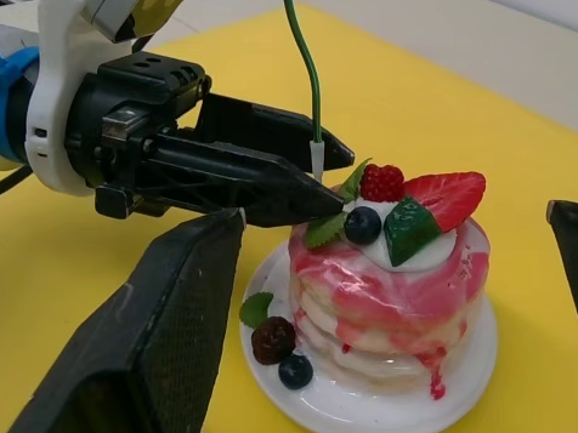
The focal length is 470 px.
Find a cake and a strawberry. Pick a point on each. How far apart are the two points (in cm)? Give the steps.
Cake: pixel (389, 274), depth ≈ 17.4 cm
Strawberry: pixel (451, 197), depth ≈ 19.0 cm
Difference in the image plane ≈ 3.8 cm
Depth difference = 19.0 - 17.4 = 1.6 cm
Distance = √(difference in the image plane² + depth difference²) = √(3.8² + 1.6²) = 4.1 cm
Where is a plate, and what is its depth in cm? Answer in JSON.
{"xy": [353, 415], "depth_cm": 19.1}
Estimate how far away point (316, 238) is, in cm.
18.4
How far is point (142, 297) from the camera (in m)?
0.065
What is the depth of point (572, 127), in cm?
43.0
